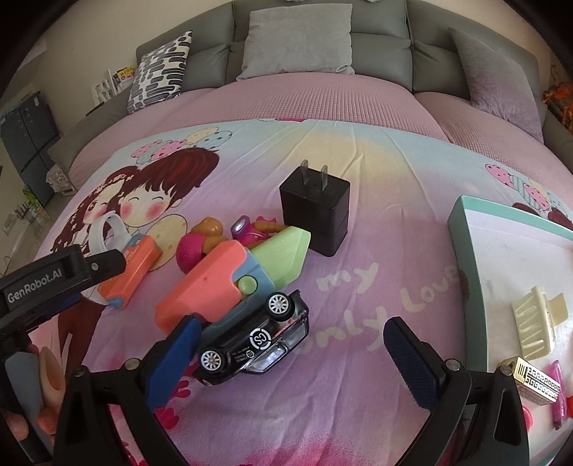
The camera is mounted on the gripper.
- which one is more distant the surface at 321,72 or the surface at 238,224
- The surface at 321,72.
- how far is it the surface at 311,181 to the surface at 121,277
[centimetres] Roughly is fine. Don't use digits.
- Sixteen centimetres.
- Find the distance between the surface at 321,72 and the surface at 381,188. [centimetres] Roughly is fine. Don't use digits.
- Sixty-one centimetres.
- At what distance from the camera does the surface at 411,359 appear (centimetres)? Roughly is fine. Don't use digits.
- Seven centimetres.
